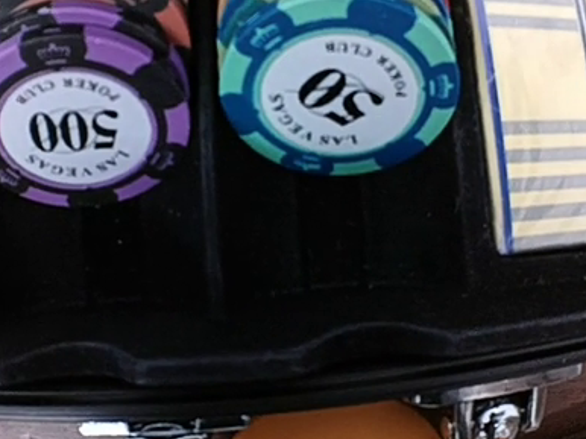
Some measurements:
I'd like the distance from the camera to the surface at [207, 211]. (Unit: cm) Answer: Roughly 8.3 cm from the viewpoint.
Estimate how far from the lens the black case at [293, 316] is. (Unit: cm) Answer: Somewhere near 8.1 cm.
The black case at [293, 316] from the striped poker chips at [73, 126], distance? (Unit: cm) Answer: Roughly 4.7 cm in a straight line.
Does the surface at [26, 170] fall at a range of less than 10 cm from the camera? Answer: Yes.
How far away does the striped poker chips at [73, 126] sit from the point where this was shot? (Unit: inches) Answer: The camera is 3.1 in from the striped poker chips at [73, 126].
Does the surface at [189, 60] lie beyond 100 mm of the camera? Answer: No.
